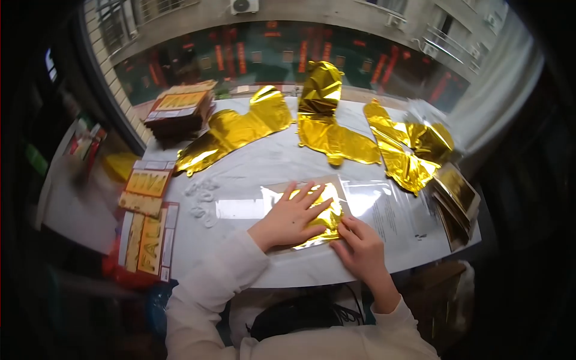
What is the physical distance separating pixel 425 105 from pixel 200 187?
33.31 inches

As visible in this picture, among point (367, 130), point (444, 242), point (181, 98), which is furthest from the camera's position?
point (367, 130)

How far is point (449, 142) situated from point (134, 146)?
1397mm

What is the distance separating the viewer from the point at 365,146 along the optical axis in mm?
515

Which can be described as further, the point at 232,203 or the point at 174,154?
the point at 174,154

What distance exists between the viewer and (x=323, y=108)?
561mm

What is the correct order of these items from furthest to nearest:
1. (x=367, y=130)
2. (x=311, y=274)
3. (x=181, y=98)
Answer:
(x=367, y=130)
(x=181, y=98)
(x=311, y=274)

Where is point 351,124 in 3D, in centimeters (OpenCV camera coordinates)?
(18.7, -21.8, 55.7)

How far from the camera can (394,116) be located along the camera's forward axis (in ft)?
2.177

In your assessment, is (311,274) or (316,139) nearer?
(311,274)

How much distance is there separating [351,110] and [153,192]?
2.262ft

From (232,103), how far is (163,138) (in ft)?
0.886

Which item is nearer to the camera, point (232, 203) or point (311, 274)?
point (311, 274)

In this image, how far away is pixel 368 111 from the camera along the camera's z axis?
1.975ft

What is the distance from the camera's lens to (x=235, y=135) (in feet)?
1.657

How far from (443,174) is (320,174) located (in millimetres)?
420

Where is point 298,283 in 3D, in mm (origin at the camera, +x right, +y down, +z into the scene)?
(9, 188, 345)

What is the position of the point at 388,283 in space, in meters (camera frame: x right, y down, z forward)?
(0.195, 0.191, 0.312)

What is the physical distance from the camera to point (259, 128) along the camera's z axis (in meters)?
0.521

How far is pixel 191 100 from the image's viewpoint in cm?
42.3

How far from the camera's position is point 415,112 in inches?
20.78

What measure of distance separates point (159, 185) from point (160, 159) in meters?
0.105

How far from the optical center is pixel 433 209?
0.444 m
